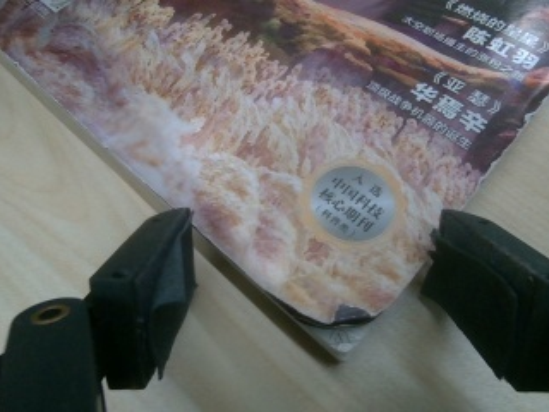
Prompt: Straight-line distance, the magazine at (319, 232) to the silver round sticker at (354, 205)? (in cm) Number only.
Response: 1.4

Prompt: For a two-finger grasp, how wide is the silver round sticker? (in cm) Number only.
Response: 2.7

